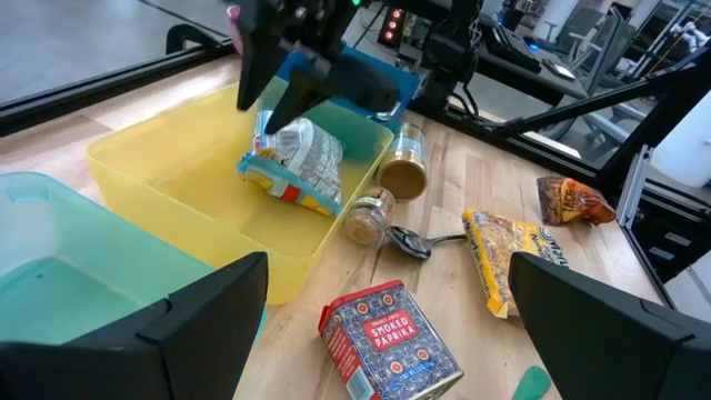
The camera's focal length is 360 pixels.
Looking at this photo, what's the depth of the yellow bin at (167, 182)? 344 mm
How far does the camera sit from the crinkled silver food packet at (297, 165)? 346 mm
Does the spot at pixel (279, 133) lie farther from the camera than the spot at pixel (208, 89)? No
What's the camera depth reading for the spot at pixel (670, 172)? 3687 mm
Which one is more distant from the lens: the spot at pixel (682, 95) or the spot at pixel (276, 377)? The spot at pixel (682, 95)
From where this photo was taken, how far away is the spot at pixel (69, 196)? 221 mm
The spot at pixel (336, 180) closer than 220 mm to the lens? No
